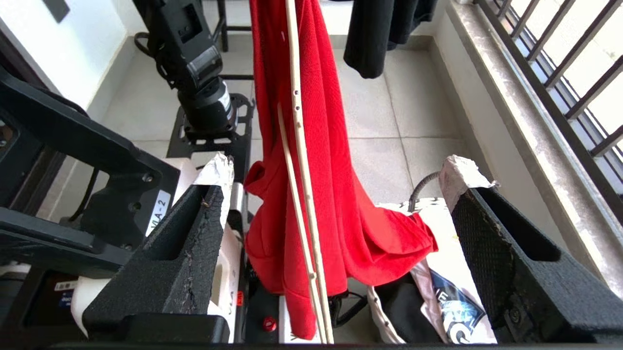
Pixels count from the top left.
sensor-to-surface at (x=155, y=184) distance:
25.2 centimeters
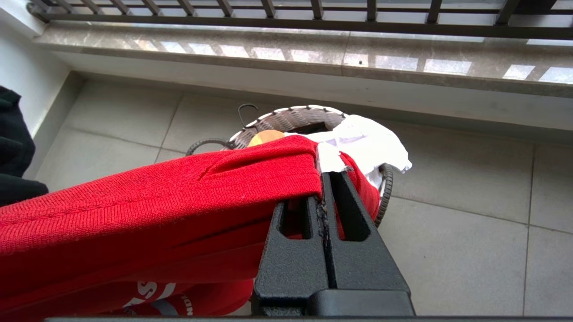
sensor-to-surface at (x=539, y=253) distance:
71.7 centimeters
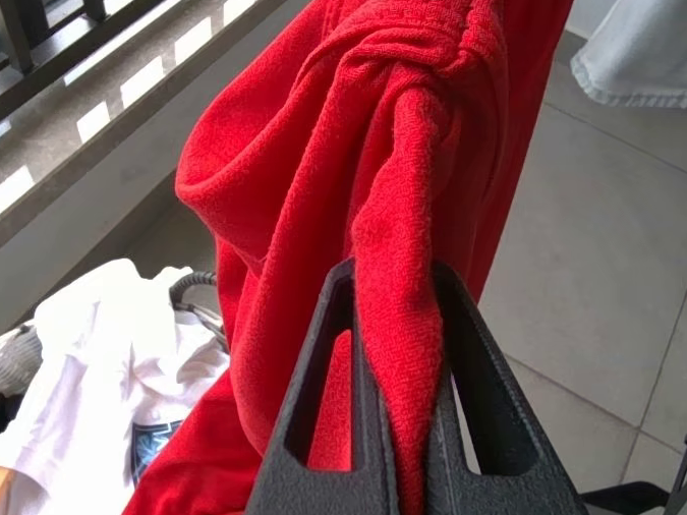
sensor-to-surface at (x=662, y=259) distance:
122.3 centimeters
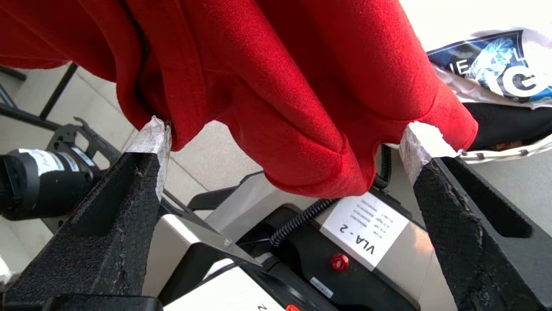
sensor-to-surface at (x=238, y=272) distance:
38.4 centimeters
